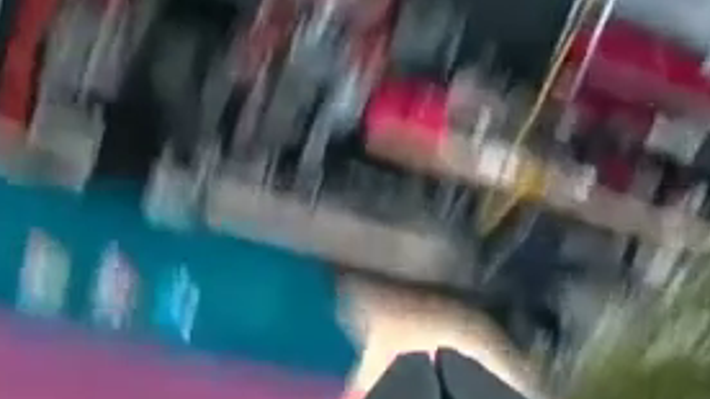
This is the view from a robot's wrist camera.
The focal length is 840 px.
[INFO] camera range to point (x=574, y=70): 4.24 m.
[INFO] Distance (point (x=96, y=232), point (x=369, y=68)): 1.88 m.
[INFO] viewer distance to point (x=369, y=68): 2.39 m.
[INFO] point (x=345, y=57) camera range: 2.35 m.
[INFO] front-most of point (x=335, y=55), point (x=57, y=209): Point (x=57, y=209).
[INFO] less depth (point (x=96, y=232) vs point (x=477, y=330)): Point (x=96, y=232).
